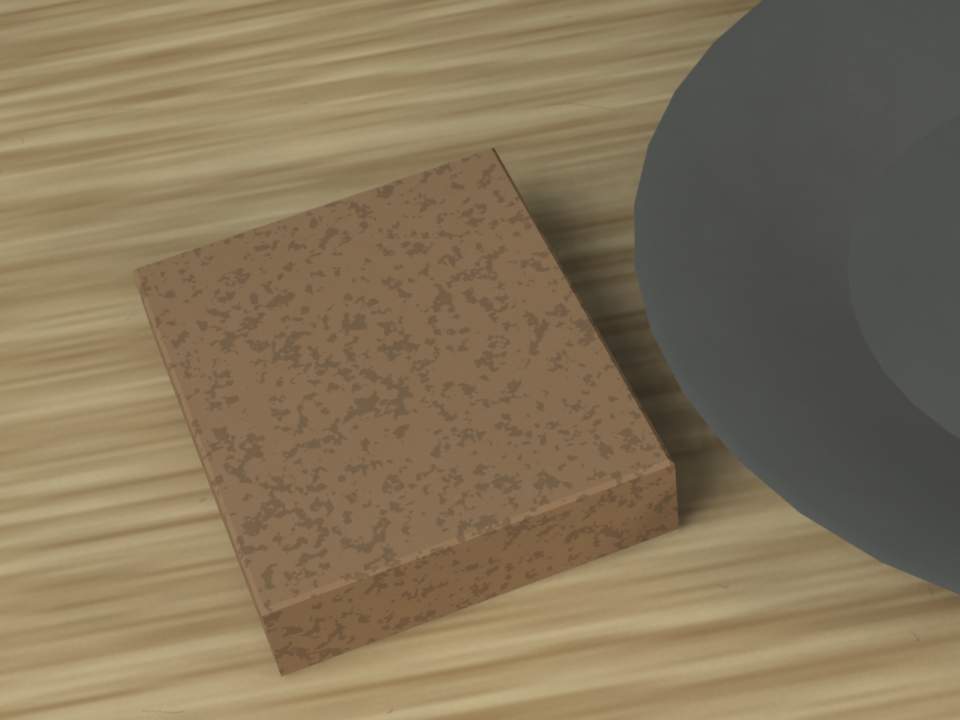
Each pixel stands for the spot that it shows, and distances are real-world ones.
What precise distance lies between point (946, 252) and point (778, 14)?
6.5 centimetres

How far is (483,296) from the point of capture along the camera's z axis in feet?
1.34

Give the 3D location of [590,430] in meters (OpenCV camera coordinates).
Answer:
(0.020, 0.012, 0.384)

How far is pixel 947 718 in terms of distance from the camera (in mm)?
362

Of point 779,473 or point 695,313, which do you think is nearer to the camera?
point 779,473

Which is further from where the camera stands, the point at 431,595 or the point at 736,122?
the point at 736,122

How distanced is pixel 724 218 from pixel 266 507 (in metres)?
0.11

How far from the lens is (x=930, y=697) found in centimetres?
36.5

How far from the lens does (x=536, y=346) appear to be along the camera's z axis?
398 mm

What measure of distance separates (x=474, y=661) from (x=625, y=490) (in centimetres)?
4.0

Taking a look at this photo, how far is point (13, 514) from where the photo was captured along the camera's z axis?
41.1cm

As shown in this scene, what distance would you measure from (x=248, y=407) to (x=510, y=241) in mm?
61

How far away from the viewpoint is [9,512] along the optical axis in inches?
16.22

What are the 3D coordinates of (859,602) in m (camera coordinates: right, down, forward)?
(0.066, 0.042, 0.378)

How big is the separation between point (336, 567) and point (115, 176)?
0.14 metres

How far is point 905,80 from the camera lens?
0.45 metres

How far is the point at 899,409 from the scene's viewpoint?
39.8 centimetres

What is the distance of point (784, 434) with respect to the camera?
0.38 m

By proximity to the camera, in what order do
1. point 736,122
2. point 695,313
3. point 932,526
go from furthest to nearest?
point 736,122 > point 695,313 > point 932,526

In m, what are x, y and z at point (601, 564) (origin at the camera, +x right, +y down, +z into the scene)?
(0.022, 0.037, 0.390)

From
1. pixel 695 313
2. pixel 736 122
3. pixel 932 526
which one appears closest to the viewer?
pixel 932 526

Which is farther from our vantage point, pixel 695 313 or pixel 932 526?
pixel 695 313

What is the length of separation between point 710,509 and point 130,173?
6.10 inches
